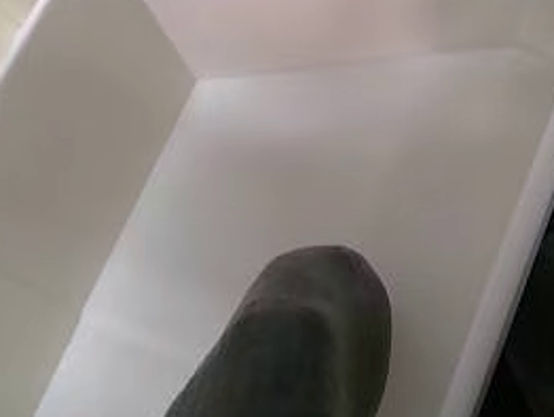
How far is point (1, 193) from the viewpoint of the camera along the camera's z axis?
0.349 feet

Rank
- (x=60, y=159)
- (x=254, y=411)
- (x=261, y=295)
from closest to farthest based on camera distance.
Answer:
(x=254, y=411)
(x=261, y=295)
(x=60, y=159)

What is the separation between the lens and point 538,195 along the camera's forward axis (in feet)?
0.237

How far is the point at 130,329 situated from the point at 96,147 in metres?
0.026

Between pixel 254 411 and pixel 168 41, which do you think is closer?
pixel 254 411

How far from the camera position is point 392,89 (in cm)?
12.4

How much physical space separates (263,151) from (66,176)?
0.093ft

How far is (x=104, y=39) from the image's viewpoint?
0.116m

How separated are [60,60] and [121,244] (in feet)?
0.106

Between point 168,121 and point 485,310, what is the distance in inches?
3.00

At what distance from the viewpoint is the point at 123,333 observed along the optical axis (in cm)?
12.5

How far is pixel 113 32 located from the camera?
11.7cm

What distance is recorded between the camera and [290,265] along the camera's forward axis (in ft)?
0.344

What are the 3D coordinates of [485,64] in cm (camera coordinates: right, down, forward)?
(2.9, -2.0, 11.9)

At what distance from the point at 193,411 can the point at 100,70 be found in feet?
0.204

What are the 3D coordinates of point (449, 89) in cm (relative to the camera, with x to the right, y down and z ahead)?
(2.4, -1.7, 12.1)

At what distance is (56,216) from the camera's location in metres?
0.117

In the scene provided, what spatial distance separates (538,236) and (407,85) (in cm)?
5.5

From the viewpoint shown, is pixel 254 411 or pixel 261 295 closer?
pixel 254 411

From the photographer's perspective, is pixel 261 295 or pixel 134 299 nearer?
pixel 261 295

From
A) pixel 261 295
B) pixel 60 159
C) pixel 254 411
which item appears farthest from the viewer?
pixel 60 159

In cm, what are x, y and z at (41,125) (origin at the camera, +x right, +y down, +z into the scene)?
(-2.9, -1.0, 11.0)

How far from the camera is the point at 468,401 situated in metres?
0.068
